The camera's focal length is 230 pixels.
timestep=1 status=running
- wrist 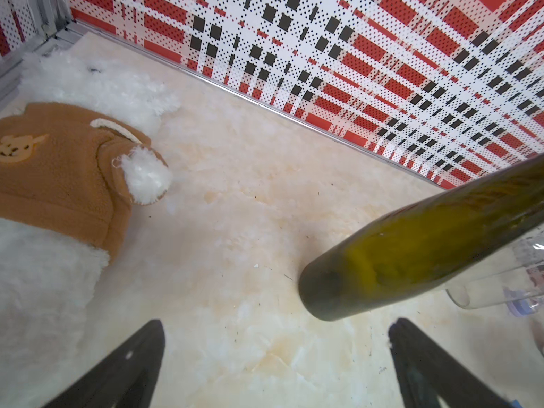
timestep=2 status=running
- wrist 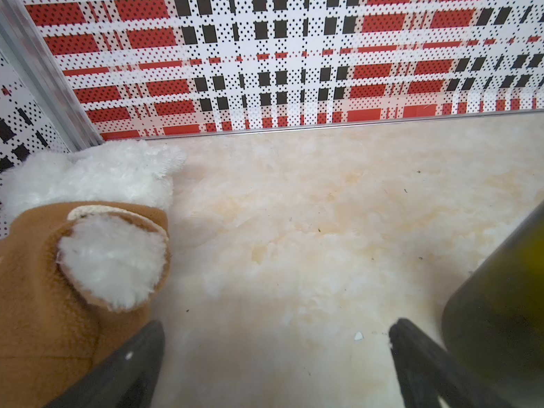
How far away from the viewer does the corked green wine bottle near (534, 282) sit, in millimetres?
I'd say 112 millimetres.

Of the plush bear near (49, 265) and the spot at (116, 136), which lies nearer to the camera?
The plush bear near (49, 265) is closer to the camera.

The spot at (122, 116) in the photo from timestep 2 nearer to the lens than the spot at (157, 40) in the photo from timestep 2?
no

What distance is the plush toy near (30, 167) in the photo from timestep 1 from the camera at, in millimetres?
About 176 millimetres.

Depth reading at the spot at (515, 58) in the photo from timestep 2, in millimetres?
Around 413 millimetres.

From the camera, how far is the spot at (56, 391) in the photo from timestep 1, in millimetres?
Looks like 187 millimetres.

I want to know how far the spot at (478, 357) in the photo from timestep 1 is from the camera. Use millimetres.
I'd say 396 millimetres.

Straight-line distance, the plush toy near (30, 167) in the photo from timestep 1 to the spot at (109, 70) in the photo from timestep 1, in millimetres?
Just about 126 millimetres.

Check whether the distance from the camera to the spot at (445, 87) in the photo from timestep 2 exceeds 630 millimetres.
no

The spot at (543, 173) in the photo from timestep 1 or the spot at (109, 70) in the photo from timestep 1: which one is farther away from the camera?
That would be the spot at (109, 70) in the photo from timestep 1.

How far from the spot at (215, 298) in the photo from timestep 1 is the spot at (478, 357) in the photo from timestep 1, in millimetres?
Estimated: 461 millimetres.

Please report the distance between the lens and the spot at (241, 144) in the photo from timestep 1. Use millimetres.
409 millimetres, roughly.

